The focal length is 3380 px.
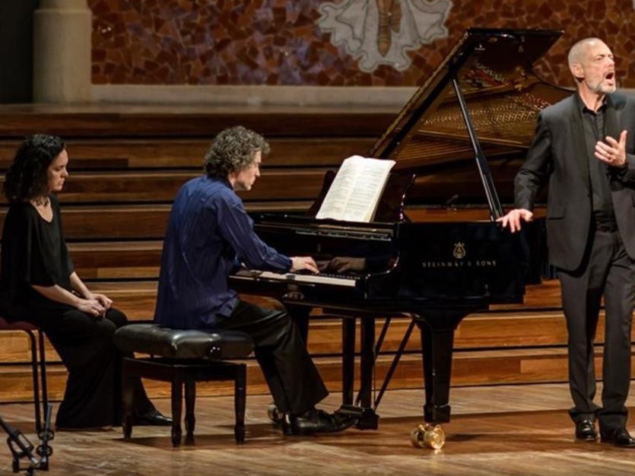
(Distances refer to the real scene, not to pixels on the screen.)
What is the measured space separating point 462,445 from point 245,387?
0.75m

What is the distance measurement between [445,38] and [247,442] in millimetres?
9876

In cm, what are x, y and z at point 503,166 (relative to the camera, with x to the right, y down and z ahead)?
(69, -27, 1256)

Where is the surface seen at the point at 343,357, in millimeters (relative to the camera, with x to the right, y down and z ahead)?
(93, 428, 12163)

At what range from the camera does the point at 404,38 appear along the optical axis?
20926 mm

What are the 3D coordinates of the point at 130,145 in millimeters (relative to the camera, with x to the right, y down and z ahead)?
(-897, -443, 16209)

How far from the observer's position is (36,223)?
11630mm

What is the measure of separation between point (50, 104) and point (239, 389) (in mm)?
8456

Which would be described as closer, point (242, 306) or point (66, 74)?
point (242, 306)

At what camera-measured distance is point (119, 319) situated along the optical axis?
12.0 metres

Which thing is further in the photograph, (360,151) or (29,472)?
(360,151)

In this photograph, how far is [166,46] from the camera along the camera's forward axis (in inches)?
801

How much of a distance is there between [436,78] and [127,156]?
15.8 ft

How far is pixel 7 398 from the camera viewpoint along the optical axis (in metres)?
12.9

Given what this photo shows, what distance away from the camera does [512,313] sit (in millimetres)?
14542

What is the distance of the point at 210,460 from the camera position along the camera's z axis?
10.7 m

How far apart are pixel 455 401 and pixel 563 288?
1.95 meters

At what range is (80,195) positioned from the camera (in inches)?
612

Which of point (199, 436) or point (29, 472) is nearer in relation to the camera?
point (29, 472)

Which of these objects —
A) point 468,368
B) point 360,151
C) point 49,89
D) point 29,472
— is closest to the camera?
point 29,472

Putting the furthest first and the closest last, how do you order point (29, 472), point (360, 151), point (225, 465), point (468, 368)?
point (360, 151) → point (468, 368) → point (225, 465) → point (29, 472)

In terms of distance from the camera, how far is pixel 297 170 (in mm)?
16416

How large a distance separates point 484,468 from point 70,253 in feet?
13.5
